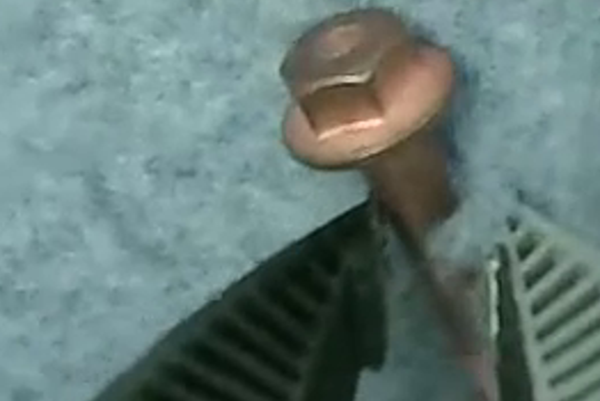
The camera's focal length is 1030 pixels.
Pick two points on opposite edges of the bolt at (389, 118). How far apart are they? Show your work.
Actual size: about 2.3 cm
Endpoints: (293, 44), (447, 163)
Apparent size = sqrt((447 - 293)^2 + (163 - 44)^2) = 195 px
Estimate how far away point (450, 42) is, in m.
0.118
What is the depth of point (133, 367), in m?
0.098
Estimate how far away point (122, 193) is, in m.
0.130
